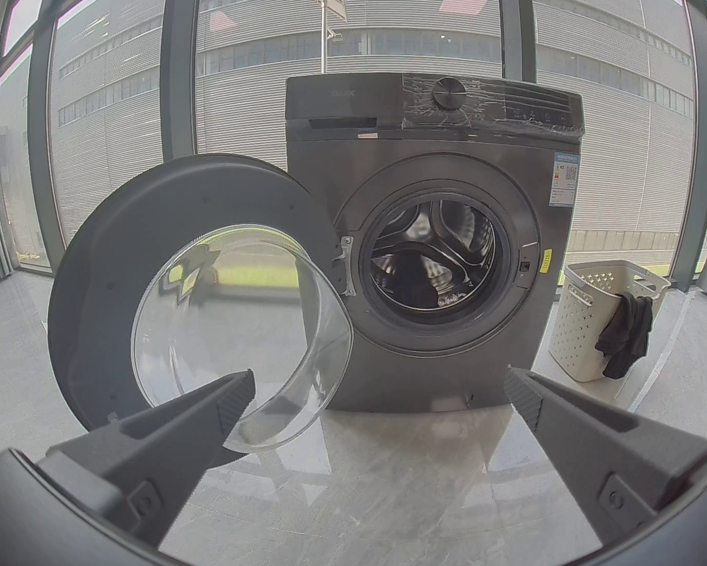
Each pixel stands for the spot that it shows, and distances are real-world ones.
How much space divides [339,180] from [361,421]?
0.648 m

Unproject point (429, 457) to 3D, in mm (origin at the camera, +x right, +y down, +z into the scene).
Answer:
(185, 456, 622)

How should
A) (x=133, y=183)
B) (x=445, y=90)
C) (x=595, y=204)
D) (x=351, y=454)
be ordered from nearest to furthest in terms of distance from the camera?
1. (x=133, y=183)
2. (x=445, y=90)
3. (x=351, y=454)
4. (x=595, y=204)

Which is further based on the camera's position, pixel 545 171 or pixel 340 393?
pixel 340 393

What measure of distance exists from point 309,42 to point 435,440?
1477 mm

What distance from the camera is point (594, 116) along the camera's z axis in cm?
79.4

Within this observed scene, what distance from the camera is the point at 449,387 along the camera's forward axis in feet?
2.222

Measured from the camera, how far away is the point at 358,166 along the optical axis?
45.2cm

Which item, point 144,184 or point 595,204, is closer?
point 144,184

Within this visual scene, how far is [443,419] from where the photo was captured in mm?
721

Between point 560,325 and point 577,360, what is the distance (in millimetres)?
138

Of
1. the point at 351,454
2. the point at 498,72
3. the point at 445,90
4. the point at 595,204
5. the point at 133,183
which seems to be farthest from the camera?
the point at 595,204

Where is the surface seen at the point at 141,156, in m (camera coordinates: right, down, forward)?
(-1.061, -0.572, 1.030)

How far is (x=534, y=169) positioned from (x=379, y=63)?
2.715 feet

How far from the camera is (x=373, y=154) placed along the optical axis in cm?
43.8

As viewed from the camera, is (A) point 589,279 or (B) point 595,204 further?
(B) point 595,204

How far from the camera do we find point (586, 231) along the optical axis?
42.03 inches

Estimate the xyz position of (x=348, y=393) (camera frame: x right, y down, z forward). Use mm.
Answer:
(-16, 302, 717)

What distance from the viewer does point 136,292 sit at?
9.06 inches

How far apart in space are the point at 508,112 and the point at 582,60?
1040 millimetres

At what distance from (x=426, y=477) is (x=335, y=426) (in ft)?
0.919

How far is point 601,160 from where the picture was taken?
88.7cm

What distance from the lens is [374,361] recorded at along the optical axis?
2.142 feet
